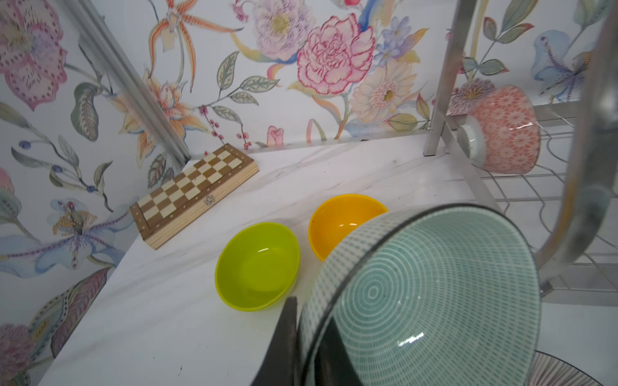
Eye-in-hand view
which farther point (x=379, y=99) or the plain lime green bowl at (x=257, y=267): point (x=379, y=99)
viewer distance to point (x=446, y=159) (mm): 408
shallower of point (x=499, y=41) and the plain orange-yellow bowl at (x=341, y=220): plain orange-yellow bowl at (x=341, y=220)
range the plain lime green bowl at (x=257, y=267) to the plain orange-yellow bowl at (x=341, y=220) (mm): 139
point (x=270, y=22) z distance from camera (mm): 408
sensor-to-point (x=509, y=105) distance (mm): 265
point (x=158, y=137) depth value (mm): 558
